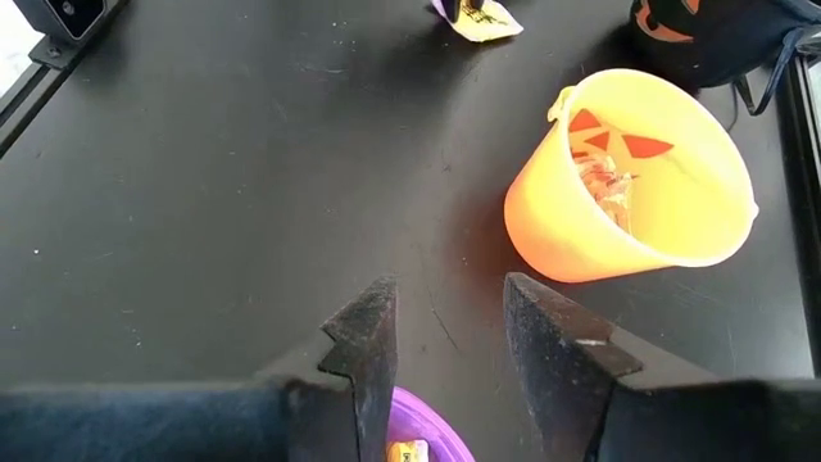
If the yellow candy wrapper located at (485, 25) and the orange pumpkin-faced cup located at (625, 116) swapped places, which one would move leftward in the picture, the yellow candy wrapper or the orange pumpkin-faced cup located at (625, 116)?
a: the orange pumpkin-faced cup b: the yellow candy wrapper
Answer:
a: the orange pumpkin-faced cup
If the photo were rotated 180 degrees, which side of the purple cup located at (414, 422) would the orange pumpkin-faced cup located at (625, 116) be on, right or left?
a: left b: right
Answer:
a: left
